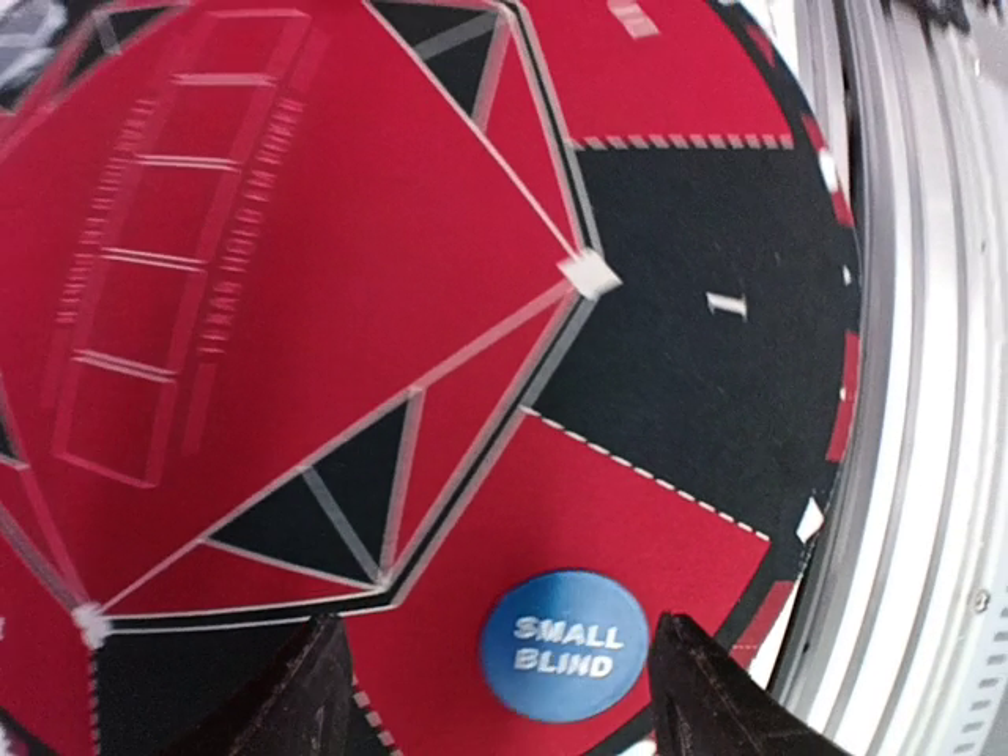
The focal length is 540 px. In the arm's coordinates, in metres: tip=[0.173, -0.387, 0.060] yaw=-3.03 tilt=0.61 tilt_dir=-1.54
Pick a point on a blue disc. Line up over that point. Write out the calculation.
Blue disc: at (564, 638)
Spot straight below the gripper: (491, 583)
Offset right in the picture ≈ 0.020 m
Offset up in the picture ≈ -0.016 m
Picture right, in the arm's axes = (cos(yaw), sin(yaw)) = (cos(-3.03), sin(-3.03)) = (-0.994, -0.111)
Picture up, in the arm's axes = (-sin(yaw), cos(yaw)) = (0.111, -0.994)
Move = offset right × picture right + offset up × picture up = 0.020 × (-0.994, -0.111) + (-0.016) × (0.111, -0.994) = (-0.022, 0.014) m
New position = tip + move = (0.173, -0.387) + (-0.022, 0.014) = (0.151, -0.373) m
Length of the move = √((-0.022)² + 0.014²) = 0.026 m
Lined up to begin with (within 0.02 m)? 0.026 ≥ 0.02, so no
